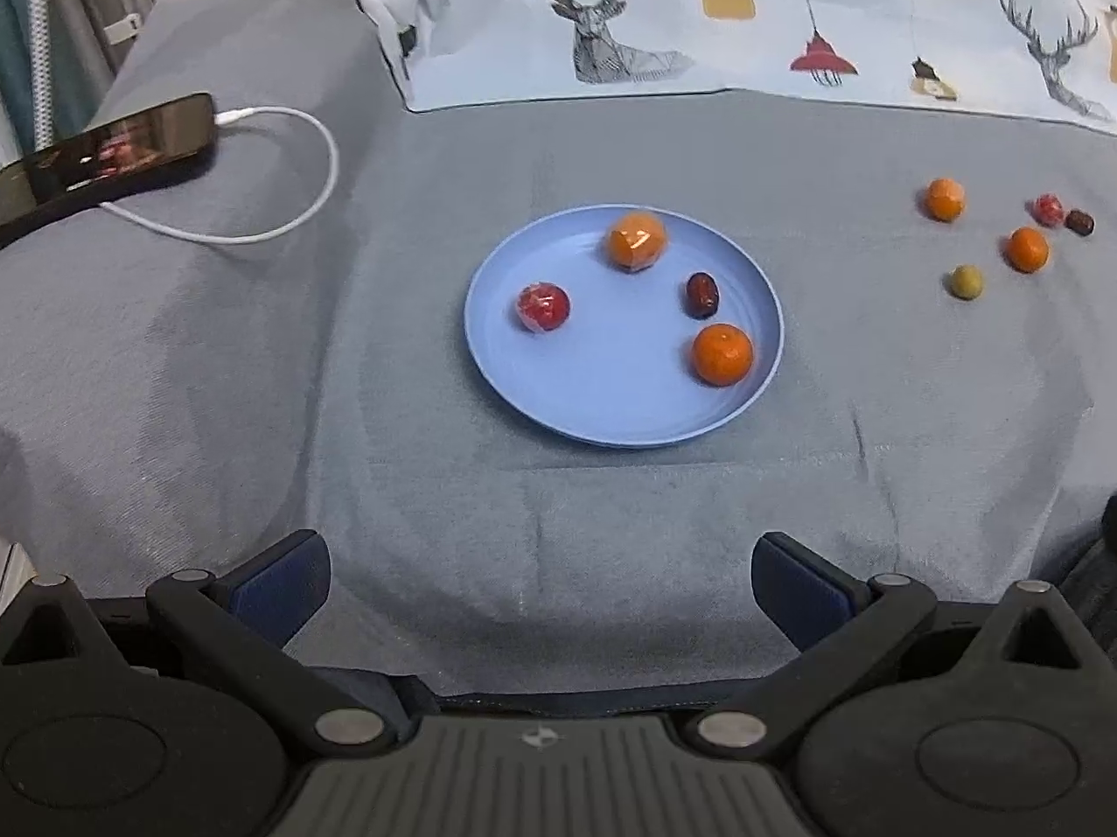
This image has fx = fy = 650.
Input: Going sideways from the right border of the picture to the phone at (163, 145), would the path cross the small orange fruit at (722, 351)'s horizontal position?
Output: Yes.
Input: Loading items starting from the right side of the image, is the red fruit at (542, 307) loaded after or before the small orange fruit at (722, 351)?
Output: After.
Input: Suppose the red fruit at (542, 307) is moved to where the phone now sits. Which way does it go in the image, right or left?
Output: Left.
Input: Suppose the wrist-camera picture is spun 180 degrees. Of the red fruit at (542, 307) or the phone, which ends up closer to the image's bottom?
Output: The phone.
Input: Which of the red fruit at (542, 307) or the phone survives longer if the picture is cropped downward from its top?
Output: The red fruit.
